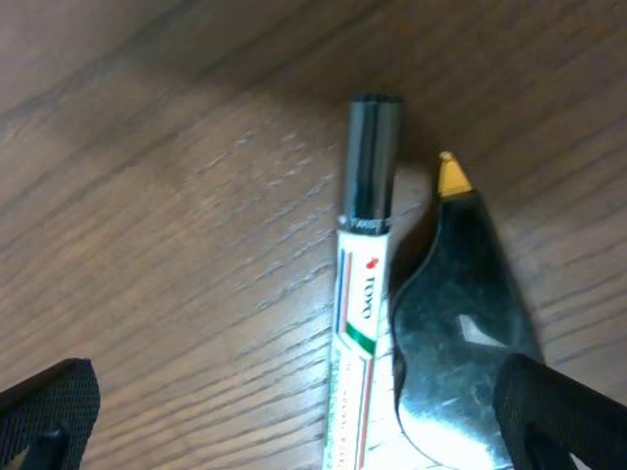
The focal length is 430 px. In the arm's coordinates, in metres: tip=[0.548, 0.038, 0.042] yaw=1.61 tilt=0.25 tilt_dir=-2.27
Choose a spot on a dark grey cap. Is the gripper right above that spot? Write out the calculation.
Dark grey cap: pixel (375, 110)
Going straight down, the gripper lands at: (319, 298)
Offset right in the picture ≈ 0.016 m
Offset up in the picture ≈ 0.060 m
Picture right, in the arm's axes = (cos(yaw), sin(yaw)) = (cos(1.61), sin(1.61)) = (-0.039, 0.999)
Picture up, in the arm's axes = (-sin(yaw), cos(yaw)) = (-0.999, -0.039)
Move = offset right · picture right + offset up · picture up = 0.016 · (-0.039, 0.999) + 0.060 · (-0.999, -0.039) = (-0.061, 0.014) m
Goal = tip + move = (0.548, 0.038) + (-0.061, 0.014) = (0.487, 0.052) m
Distance to move = √((-0.061)² + 0.014²) = 0.063 m
Lined up (within 0.02 m)? 0.063 ≥ 0.02, so no
